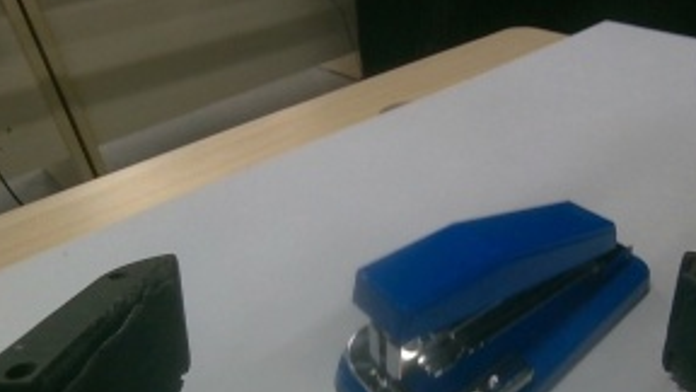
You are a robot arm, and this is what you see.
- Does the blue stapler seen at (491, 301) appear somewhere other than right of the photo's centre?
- no
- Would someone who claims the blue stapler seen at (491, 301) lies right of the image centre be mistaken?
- no
